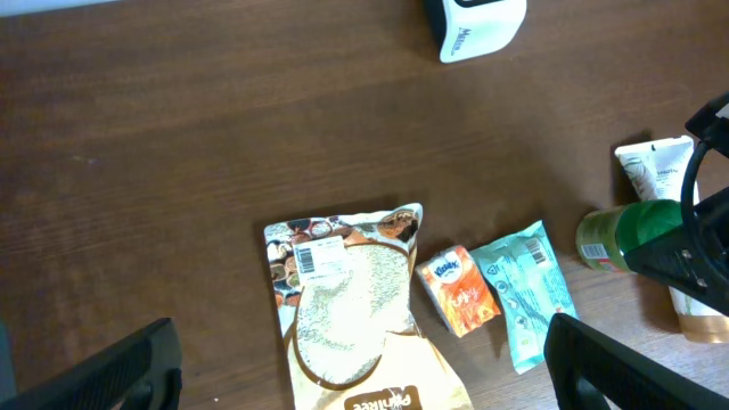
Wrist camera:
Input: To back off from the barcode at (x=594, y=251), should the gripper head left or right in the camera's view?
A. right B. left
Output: B. left
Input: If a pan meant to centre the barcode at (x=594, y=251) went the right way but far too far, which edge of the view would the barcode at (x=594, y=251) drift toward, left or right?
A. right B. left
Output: B. left
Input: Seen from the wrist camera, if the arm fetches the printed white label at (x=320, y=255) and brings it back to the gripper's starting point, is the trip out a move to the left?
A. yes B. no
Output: A. yes
